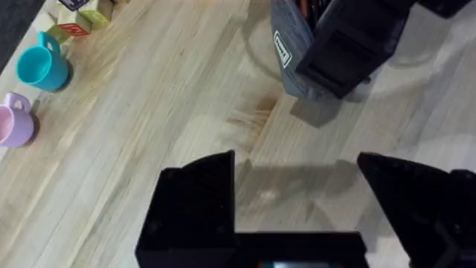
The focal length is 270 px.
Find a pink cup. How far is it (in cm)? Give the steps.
Location: (17, 127)
Edges: (17, 94), (17, 146)
Size in the image = 146 − 94 = 52 px
Actual size ≈ 7.0 cm
Distance = focal length × actual size / size in the image = 270 × 7.0 / 52 = 36.3 cm
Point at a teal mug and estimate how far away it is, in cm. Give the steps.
Location: (42, 65)
Edges: (29, 85), (60, 48)
Size in the image = √((60 − 29)² + (85 − 48)²) = 48 px
Actual size ≈ 6.5 cm
Distance = focal length × actual size / size in the image = 270 × 6.5 / 48 = 36.6 cm
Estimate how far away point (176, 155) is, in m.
0.34
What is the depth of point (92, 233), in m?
0.34
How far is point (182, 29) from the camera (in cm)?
37.2
